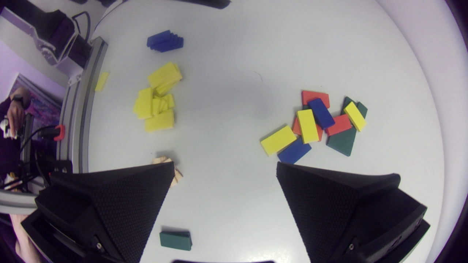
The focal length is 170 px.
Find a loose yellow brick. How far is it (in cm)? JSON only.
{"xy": [278, 140], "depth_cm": 19.7}
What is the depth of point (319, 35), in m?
0.243
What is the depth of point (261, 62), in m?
0.234
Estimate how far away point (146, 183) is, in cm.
7.3
